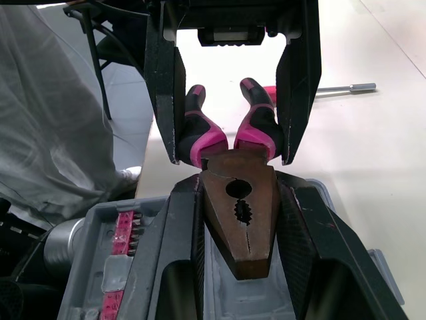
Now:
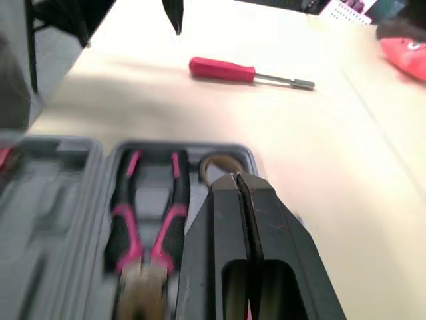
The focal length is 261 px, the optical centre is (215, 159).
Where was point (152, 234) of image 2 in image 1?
hidden
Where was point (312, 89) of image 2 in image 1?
[373, 90]
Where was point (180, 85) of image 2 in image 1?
hidden
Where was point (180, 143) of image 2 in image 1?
hidden
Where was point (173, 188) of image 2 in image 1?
hidden
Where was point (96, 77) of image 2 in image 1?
hidden
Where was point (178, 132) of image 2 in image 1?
hidden
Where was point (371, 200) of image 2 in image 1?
out of view
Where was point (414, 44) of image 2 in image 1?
out of view
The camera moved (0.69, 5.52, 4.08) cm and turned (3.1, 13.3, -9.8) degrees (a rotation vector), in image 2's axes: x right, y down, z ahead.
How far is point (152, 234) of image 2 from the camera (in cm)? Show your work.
Same point in image 1: hidden, so can't triangulate
Depth by eye: about 18.4 cm
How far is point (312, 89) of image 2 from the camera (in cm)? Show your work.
Same point in image 1: (373, 90)
Lens distortion: small
Corrected for the turn = (373, 90) rotated by (-3.1, -13.3, 9.8) degrees = (305, 131)
Shift in y = 131 - 89 = 42 px
Pixels from centre = 131 - 159 = -28 px
Depth = (focal length * move down - pixels from centre * move ahead) / shift = (261 * 5.52 - (-28) * 4.08) / 42 = (1440.72 - (-114.24)) / 42 = 1554.96 / 42 = 37.0 cm
